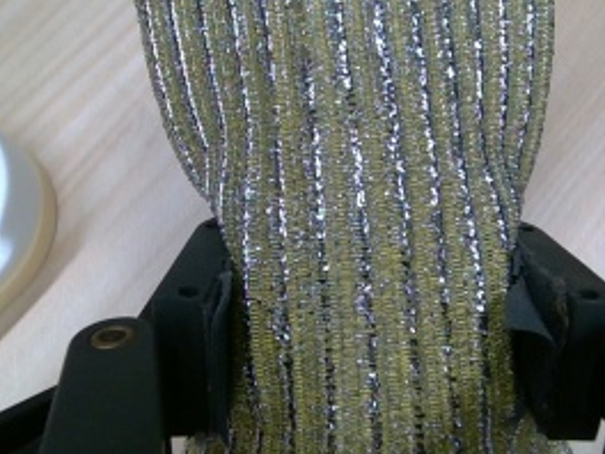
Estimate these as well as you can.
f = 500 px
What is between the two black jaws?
The glittery striped material

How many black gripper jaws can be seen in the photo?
Two

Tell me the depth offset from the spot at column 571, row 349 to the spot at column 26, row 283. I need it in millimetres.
roughly 90 millimeters

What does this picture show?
A black two-jawed gripper is around a yellowish, silver-striped glittery piece of fabric-like material above a pale wood-look surface, with part of a round pale object at the left edge.

